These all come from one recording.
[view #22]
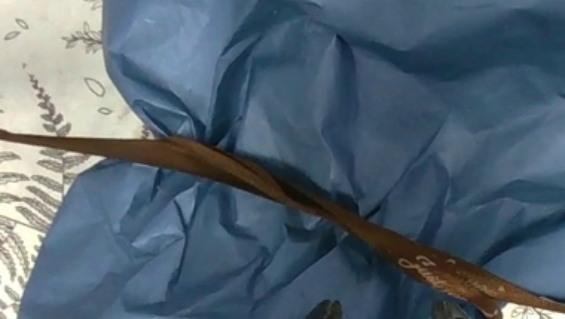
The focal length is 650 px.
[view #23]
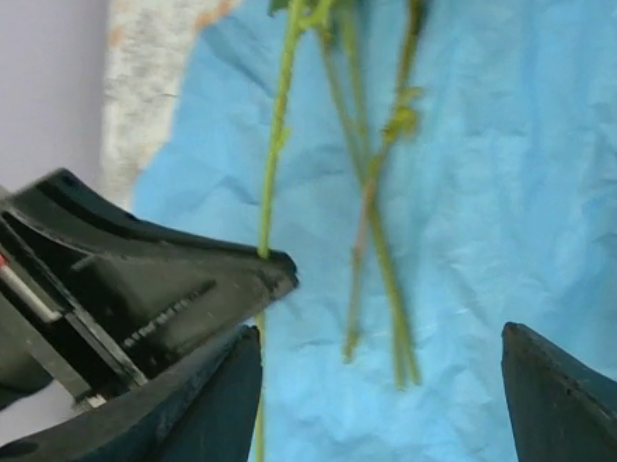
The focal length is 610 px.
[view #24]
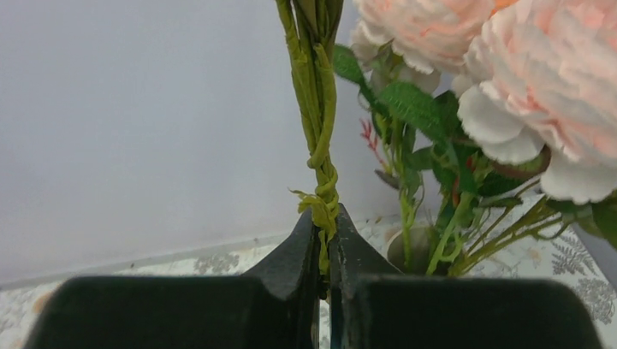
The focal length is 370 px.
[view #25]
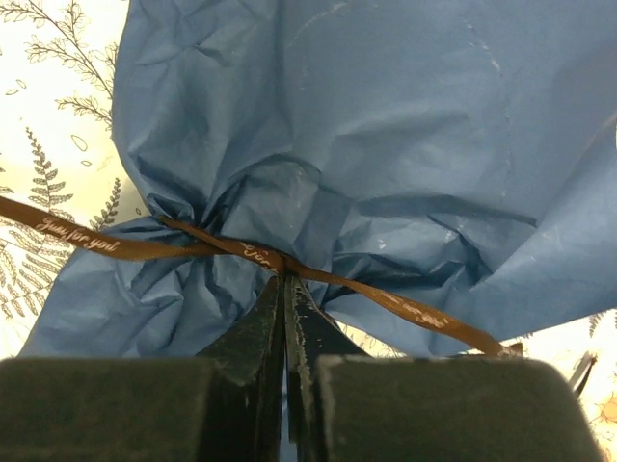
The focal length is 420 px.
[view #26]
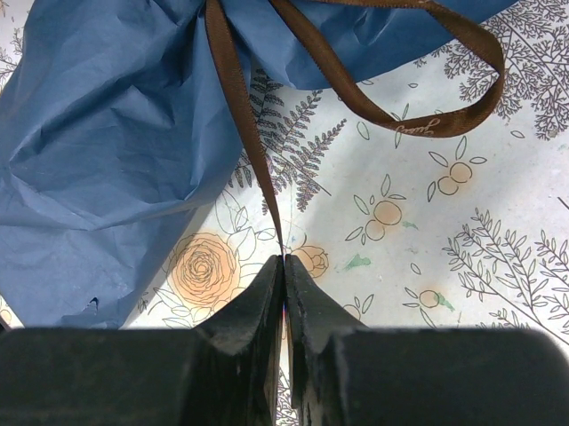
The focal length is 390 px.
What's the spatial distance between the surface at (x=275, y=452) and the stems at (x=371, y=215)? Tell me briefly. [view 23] ~21.3 cm
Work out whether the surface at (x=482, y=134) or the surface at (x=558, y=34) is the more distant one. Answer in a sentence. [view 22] The surface at (x=482, y=134) is more distant.
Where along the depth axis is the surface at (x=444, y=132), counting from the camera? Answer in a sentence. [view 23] The depth is 37.9 cm.
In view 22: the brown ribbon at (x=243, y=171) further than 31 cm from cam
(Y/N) N
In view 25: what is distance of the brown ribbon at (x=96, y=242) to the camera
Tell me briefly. 15.0 cm or so.
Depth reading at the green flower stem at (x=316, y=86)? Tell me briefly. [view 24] Approximately 10.2 cm.
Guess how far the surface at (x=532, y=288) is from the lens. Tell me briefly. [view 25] About 16.3 cm from the camera.
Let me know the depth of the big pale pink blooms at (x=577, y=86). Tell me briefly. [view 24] 10.9 cm, roughly.
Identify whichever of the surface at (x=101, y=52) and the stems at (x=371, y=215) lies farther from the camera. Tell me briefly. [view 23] Looks like the surface at (x=101, y=52).
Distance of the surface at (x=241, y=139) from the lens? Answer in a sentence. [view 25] The depth is 13.6 cm.
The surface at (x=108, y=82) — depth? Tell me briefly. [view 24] Roughly 43.3 cm from the viewpoint.
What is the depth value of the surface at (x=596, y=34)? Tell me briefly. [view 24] Roughly 10.9 cm.
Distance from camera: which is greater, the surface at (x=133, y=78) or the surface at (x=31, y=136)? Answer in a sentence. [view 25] The surface at (x=31, y=136) lies farther out.
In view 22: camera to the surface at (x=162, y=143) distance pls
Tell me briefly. Roughly 18.5 cm.
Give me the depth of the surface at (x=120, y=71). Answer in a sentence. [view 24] I'd say 42.4 cm.
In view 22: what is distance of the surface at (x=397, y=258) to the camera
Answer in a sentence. It's 16.0 cm away.
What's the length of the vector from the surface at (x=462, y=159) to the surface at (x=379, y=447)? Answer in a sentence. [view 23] They're about 20.1 cm apart.
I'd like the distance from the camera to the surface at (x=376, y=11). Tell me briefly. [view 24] Close to 19.2 cm.
